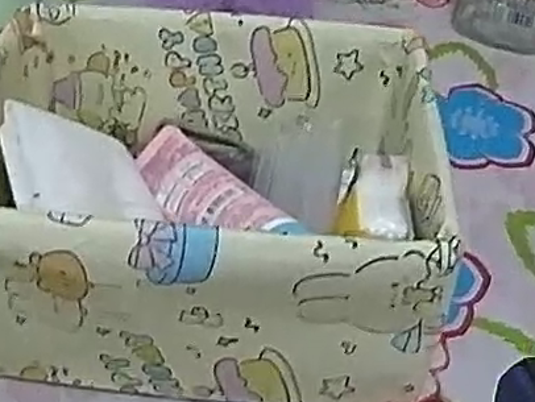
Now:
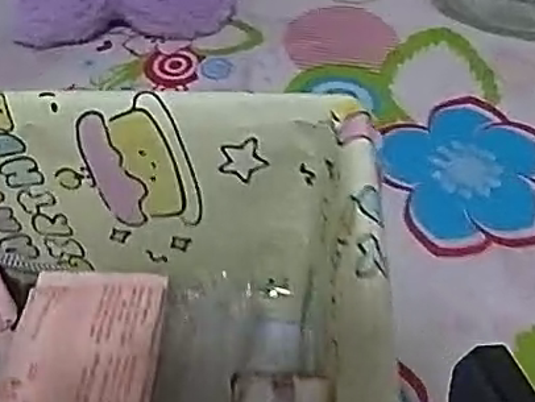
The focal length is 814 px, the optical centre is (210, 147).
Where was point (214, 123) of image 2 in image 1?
[334, 38]
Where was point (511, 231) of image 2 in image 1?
[504, 159]
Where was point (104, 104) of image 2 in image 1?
[271, 23]
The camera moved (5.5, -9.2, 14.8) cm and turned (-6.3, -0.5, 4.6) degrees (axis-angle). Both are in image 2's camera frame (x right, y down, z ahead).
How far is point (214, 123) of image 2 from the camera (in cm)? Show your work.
In image 1: (334, 38)
Lens distortion: small
Without the rotation = (334, 38) rotated by (6.3, 0.5, -4.6) degrees = (331, -65)
Disparity in y = -65 - 123 = -188 px
Pixels from centre = -65 - 147 = -212 px
Depth = (focal length * move down - pixels from centre * move ahead) / disparity = (814 * (-9.2) - (-212) * 14.8) / (-188) = (-7488.8 - (-3137.6)) / (-188) = -4351.2 / (-188) = 23.1 cm
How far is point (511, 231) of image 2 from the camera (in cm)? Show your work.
In image 1: (504, 159)
Lens distortion: too large to triangulate
Depth by eye: about 31.0 cm
